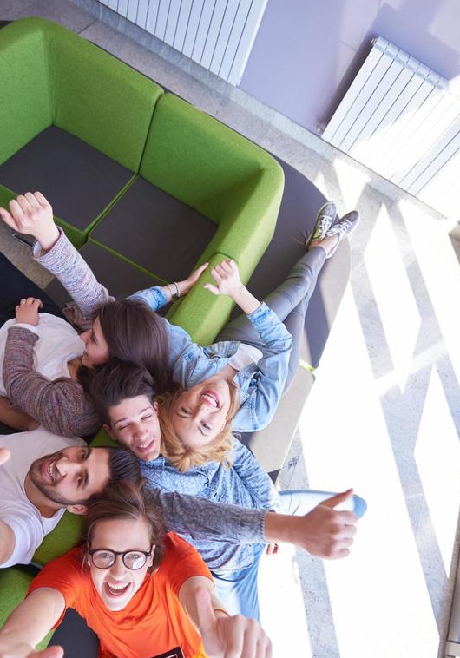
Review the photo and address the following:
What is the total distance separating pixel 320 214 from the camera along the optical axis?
126 inches

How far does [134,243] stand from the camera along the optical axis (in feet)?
9.67

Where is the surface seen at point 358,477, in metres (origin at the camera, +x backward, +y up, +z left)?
(-3.27, -0.92, -0.79)

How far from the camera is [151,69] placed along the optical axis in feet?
14.3

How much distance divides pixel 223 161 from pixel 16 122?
1.14 meters

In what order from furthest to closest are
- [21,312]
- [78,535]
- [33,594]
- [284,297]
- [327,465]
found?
[327,465], [284,297], [21,312], [78,535], [33,594]

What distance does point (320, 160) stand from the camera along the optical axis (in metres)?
4.35

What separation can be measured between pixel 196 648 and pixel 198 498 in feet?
1.62

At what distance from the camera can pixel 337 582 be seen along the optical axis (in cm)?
299

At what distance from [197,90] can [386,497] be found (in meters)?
3.42

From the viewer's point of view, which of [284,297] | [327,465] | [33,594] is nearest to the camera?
[33,594]

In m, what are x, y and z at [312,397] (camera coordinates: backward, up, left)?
(-3.42, -0.44, -0.54)

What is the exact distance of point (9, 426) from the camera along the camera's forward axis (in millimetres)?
2303

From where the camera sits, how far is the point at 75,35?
2.75 m

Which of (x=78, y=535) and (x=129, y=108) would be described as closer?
(x=78, y=535)

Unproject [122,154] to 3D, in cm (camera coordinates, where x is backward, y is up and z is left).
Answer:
(-307, 102, 62)

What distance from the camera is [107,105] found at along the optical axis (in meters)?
2.85

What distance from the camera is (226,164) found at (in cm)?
283

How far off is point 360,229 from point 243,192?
164cm

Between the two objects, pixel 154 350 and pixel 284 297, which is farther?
pixel 284 297

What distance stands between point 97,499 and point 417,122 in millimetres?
3344

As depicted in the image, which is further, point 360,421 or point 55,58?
point 360,421

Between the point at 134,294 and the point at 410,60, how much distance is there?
2550mm
